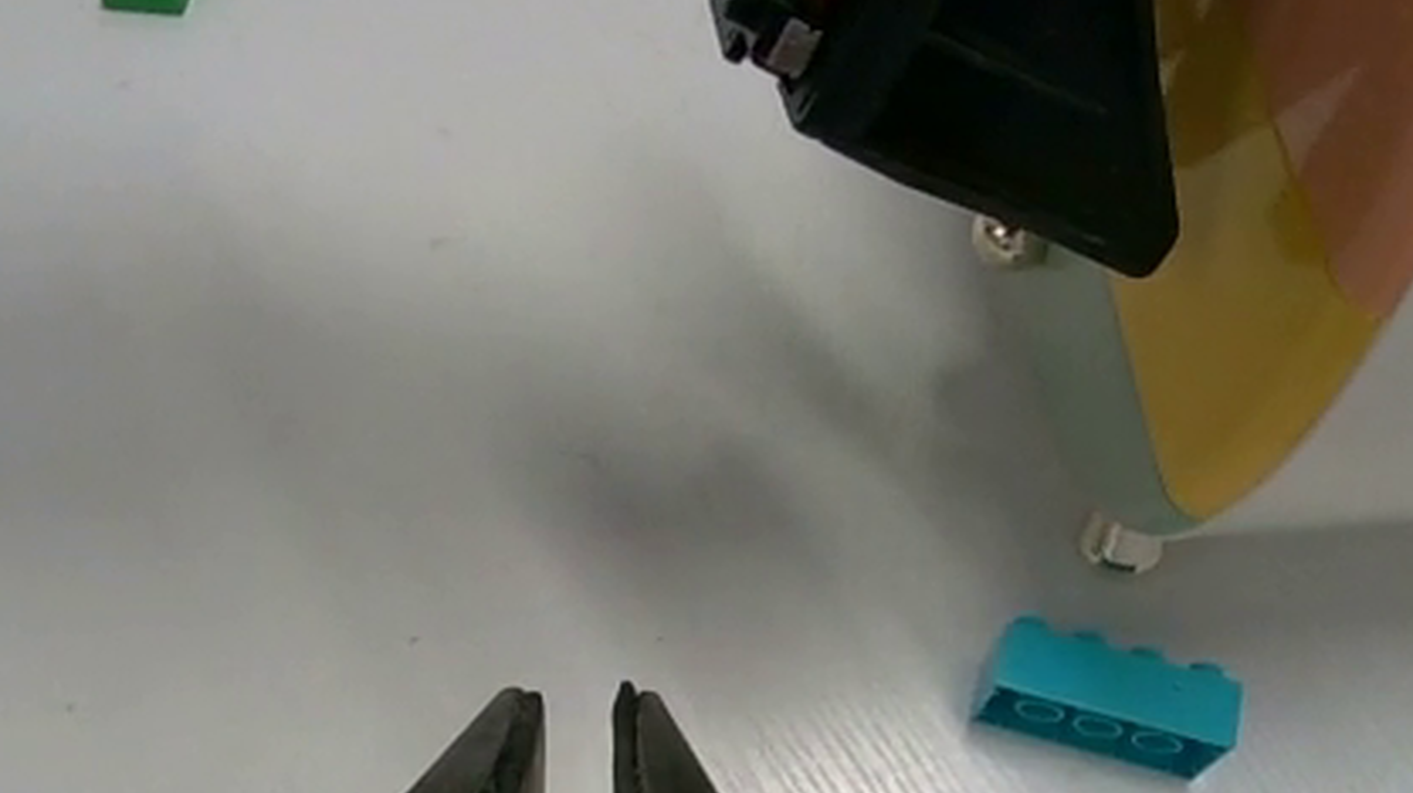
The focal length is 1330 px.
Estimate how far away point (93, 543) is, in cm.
40.9
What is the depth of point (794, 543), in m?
0.402
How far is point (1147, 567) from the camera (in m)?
0.393
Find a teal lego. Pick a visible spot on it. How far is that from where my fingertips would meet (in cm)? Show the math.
Where the fingertips would meet: pixel (578, 723), depth ~ 14.9 cm
Teal lego: pixel (1126, 706), depth ~ 34.7 cm
Forward = object depth - fingertip depth = 34.7 - 14.9 = 19.8 cm
Right of the fingertips ~ 13.5 cm
Down from the fingertips ~ 1.8 cm
Distance = sqrt(forward**2 + right**2 + down**2) = sqrt(19.8**2 + 13.5**2 + 1.8**2) = 24.0 cm
